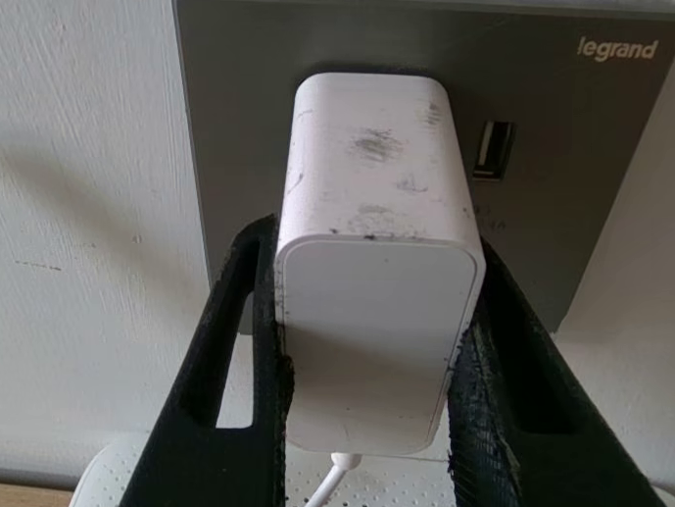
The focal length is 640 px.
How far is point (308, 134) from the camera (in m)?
0.11
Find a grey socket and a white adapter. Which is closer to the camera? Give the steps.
Grey socket: pixel (558, 150), depth: about 13.5 cm
White adapter: pixel (374, 295), depth: about 9.7 cm
Comparison: 9.7 < 13.5
Closer: white adapter
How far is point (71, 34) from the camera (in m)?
0.14
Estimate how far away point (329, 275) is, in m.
0.10
